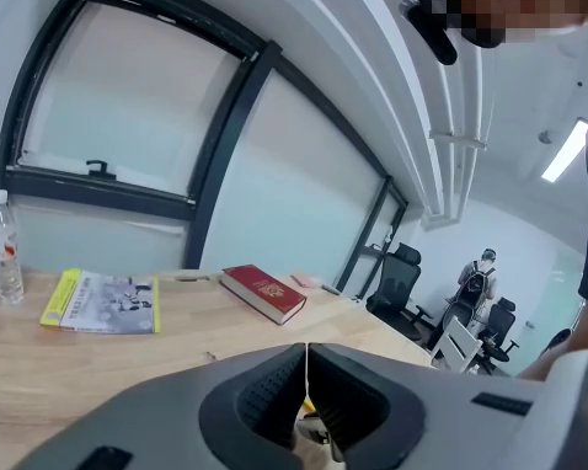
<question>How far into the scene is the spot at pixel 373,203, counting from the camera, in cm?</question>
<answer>200.9 centimeters</answer>
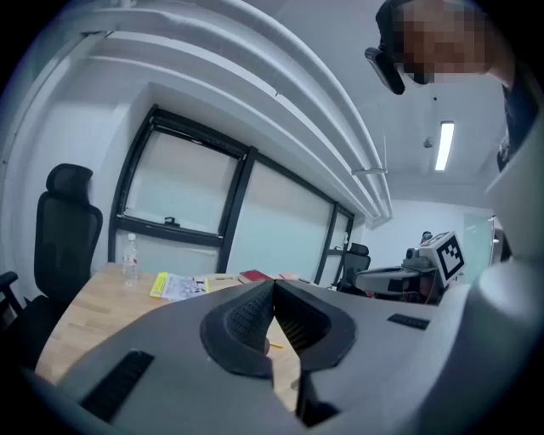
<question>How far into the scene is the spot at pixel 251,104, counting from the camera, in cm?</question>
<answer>77.3 centimeters</answer>
